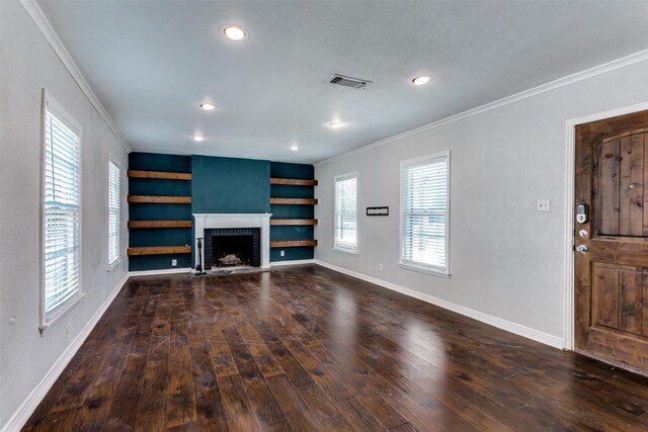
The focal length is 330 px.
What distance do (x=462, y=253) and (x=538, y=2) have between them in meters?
2.87

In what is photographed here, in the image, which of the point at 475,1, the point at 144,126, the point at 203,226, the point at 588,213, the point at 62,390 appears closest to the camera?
the point at 475,1

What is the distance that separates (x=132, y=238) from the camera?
22.0ft

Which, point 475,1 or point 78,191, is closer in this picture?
point 475,1

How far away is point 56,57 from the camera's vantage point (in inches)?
98.7

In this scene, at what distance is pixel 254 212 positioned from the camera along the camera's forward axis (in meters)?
7.52

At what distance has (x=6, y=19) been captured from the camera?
180cm

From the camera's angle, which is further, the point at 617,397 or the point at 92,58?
the point at 92,58

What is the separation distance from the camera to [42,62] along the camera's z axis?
2264 mm

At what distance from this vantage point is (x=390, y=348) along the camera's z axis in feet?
10.3

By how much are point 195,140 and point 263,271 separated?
3044 millimetres

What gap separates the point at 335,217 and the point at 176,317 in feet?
13.5

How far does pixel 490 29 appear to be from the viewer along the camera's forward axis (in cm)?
230

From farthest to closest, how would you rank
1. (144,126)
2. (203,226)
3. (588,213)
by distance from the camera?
(203,226), (144,126), (588,213)

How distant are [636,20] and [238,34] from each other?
265 centimetres

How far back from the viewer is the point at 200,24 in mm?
2236

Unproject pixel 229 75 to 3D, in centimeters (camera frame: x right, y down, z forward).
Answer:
(-86, -128, 304)

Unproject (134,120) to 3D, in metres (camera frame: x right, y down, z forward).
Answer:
(-2.57, -1.29, 4.52)

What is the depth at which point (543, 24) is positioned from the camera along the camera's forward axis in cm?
223

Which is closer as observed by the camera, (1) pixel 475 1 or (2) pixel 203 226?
(1) pixel 475 1

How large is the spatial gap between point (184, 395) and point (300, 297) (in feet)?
8.94

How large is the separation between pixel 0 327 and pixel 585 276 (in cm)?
423

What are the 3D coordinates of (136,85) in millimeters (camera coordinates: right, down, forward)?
(-1845, -1283, 3275)
